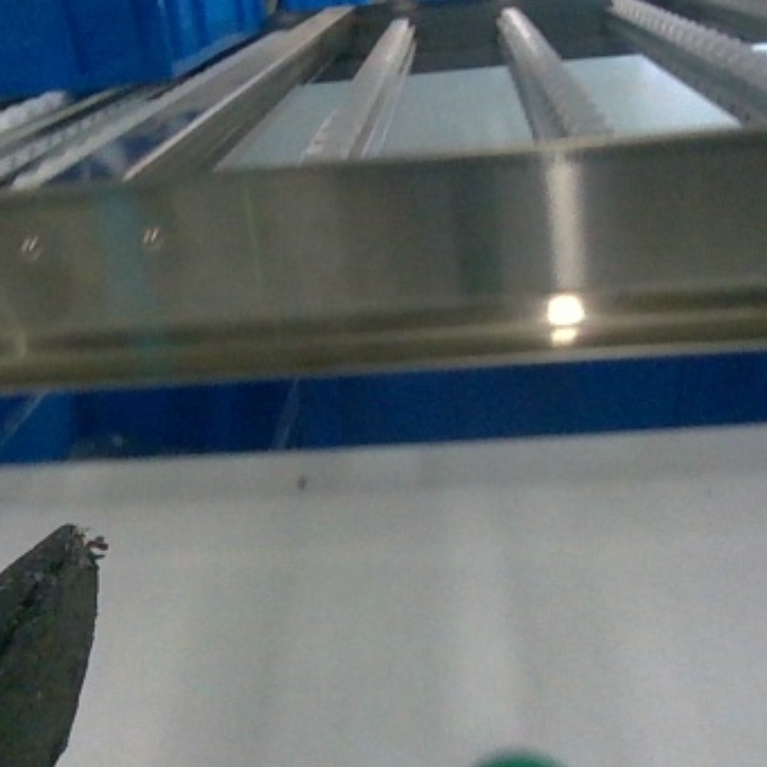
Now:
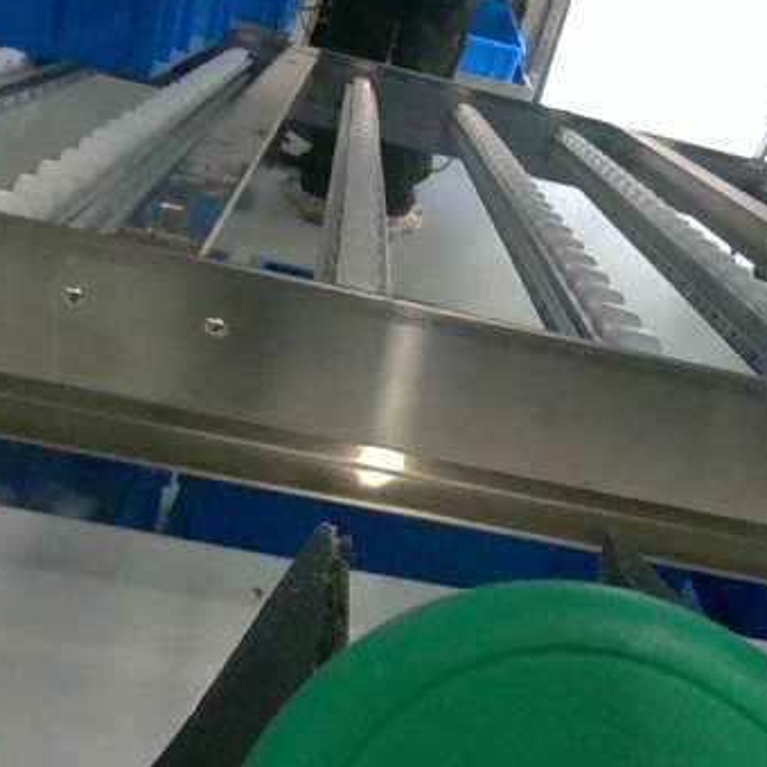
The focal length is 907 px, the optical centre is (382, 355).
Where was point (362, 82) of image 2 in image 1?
[398, 22]
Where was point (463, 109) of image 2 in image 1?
[506, 14]
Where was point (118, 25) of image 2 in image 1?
[131, 40]
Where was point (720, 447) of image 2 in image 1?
[663, 214]
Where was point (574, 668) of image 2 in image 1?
on the gripper
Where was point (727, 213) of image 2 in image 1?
out of view
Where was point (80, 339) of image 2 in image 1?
[46, 285]
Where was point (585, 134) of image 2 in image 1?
out of view
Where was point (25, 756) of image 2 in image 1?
[100, 650]
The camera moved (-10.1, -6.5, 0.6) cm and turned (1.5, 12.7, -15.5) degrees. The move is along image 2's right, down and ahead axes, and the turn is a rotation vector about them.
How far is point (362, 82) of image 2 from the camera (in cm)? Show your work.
Match in image 1: (398, 22)
Lens distortion: small
Without the rotation = (398, 22) rotated by (-1.5, -12.7, 15.5) degrees = (284, 35)
Disparity in x = 284 - 362 = -78 px
Pixels from centre = 284 - 382 = -98 px
Depth = (focal length * move right - pixels from centre * move ahead) / disparity = (907 * (-10.1) - (-98) * 0.6) / (-78) = (-9160.7 - (-58.8)) / (-78) = -9101.9 / (-78) = 116.7 cm
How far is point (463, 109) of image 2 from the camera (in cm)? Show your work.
Match in image 1: (506, 14)
Lens distortion: small
Without the rotation = (506, 14) rotated by (-1.5, -12.7, 15.5) degrees = (388, 63)
Disparity in x = 388 - 463 = -75 px
Pixels from centre = 388 - 382 = 6 px
Depth = (focal length * move right - pixels from centre * move ahead) / disparity = (907 * (-10.1) - 6 * 0.6) / (-75) = (-9160.7 - 3.6) / (-75) = -9164.3 / (-75) = 122.2 cm
